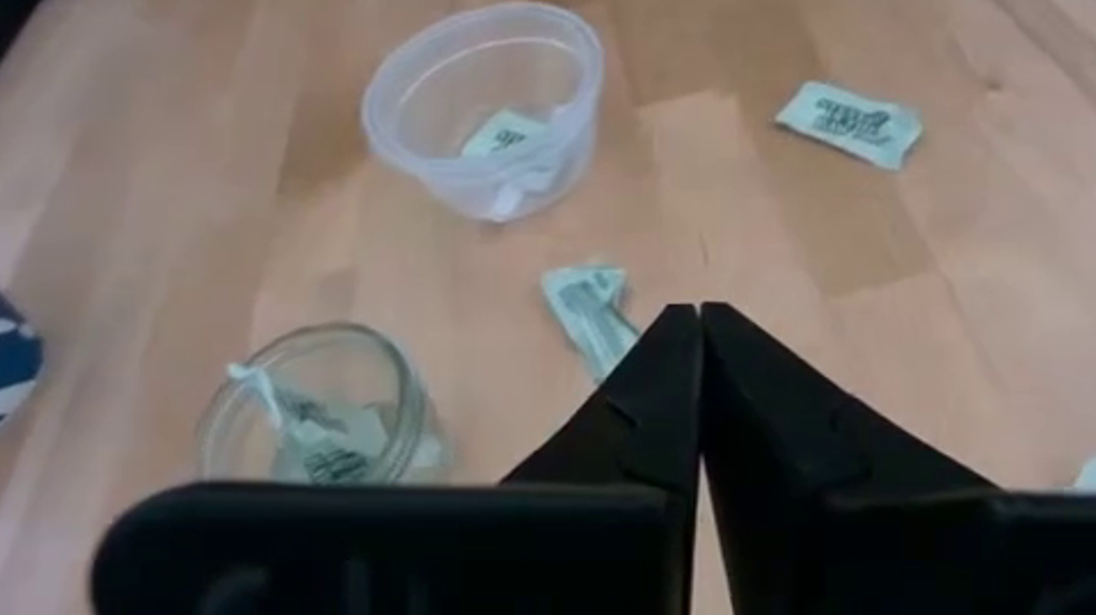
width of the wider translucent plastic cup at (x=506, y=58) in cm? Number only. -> 10.0
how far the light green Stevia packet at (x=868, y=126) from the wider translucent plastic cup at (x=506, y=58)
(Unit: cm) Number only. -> 17.0
